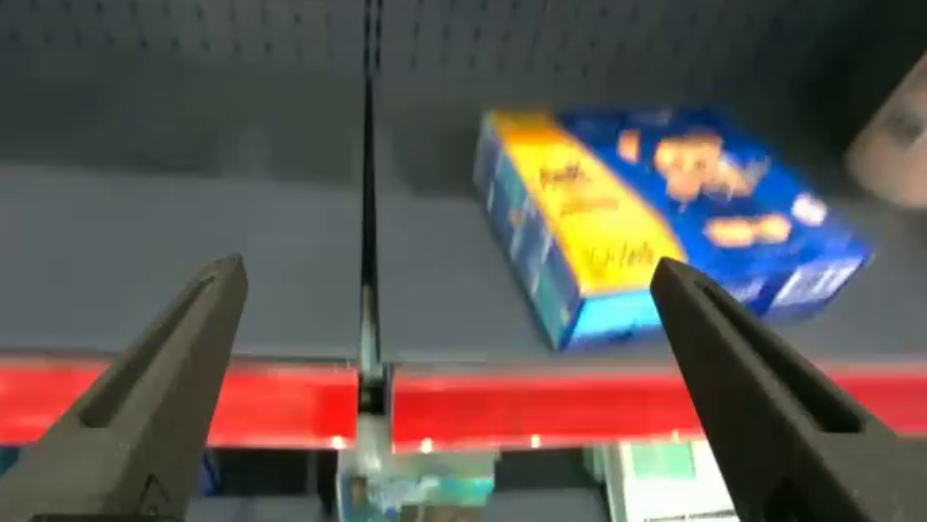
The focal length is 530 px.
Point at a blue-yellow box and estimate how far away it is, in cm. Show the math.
Pixel: (619, 188)
Endpoints: (497, 234), (812, 190)
Apparent span = sqrt((812 - 497)^2 + (234 - 190)^2) = 318 px
Real span: about 16.4 cm
Depth = focal length * real span / apparent span = 530 * 16.4 / 318 = 27.3 cm
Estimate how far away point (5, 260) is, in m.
0.272
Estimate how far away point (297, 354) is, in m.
0.250
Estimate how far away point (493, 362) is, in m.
0.257
